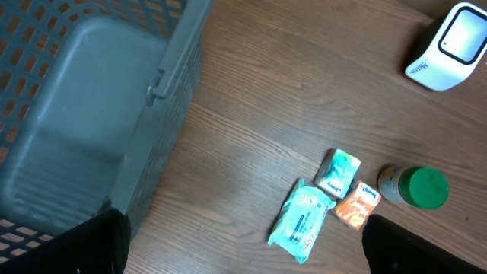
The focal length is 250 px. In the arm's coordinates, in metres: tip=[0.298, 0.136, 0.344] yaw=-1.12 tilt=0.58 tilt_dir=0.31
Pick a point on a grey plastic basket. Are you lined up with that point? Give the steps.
Grey plastic basket: at (100, 61)
Where the gripper would land: (226, 179)
Error right in the image ≈ -0.222 m
Error up in the image ≈ 0.202 m
Image right, in the arm's axes = (cos(yaw), sin(yaw)) = (cos(-1.12), sin(-1.12)) = (0.436, -0.900)
Image up, in the arm's axes = (-sin(yaw), cos(yaw)) = (0.900, 0.436)
Move = error right × image right + error up × image up = -0.222 × (0.436, -0.900) + 0.202 × (0.900, 0.436) = (0.085, 0.288) m
Goal = tip + move = (0.298, 0.136) + (0.085, 0.288) = (0.383, 0.424) m
Distance to move = √(0.085² + 0.288²) = 0.300 m
Lined up (within 0.02 m)? 0.300 ≥ 0.02, so no
